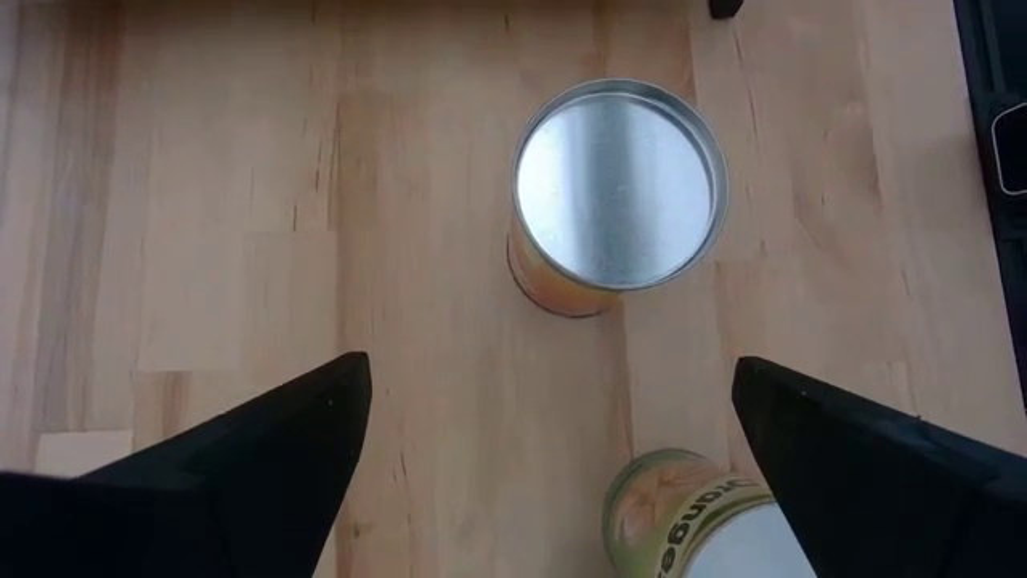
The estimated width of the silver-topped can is 68mm.
